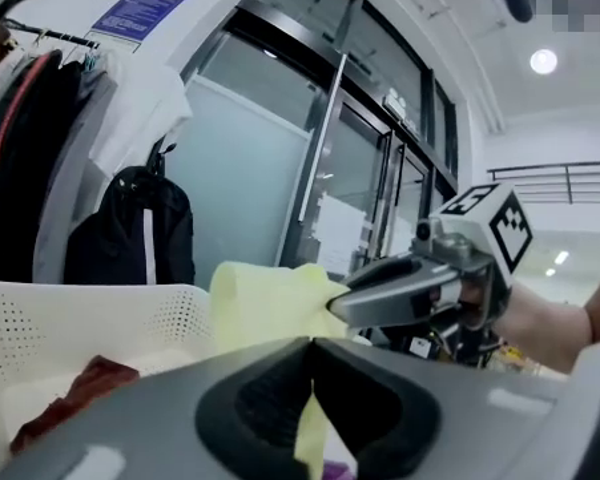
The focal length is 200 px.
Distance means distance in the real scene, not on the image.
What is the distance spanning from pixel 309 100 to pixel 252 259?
131.7 centimetres

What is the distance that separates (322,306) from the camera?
156 millimetres

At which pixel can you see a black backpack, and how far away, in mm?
(131, 232), 426 mm

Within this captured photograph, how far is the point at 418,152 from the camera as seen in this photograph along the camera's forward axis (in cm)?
206.5

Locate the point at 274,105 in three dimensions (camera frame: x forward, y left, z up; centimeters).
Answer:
(126.7, 18.6, 95.8)

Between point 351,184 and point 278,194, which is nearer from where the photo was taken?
point 278,194

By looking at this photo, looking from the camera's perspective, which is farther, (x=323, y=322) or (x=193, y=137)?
(x=193, y=137)

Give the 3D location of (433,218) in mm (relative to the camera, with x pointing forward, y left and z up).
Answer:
(173, -130, 21)

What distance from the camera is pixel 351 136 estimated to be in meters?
1.556

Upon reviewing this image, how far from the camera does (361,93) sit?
153.3 cm

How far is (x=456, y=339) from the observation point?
142 millimetres

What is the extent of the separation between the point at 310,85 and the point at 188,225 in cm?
156.7

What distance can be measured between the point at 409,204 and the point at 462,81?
313.3 cm

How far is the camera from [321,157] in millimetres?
1320

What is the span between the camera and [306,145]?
138.2cm

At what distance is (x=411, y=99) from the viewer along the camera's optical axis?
231.9 centimetres

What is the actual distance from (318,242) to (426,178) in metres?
1.858

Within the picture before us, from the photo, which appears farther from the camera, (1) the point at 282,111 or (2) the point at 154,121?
(1) the point at 282,111
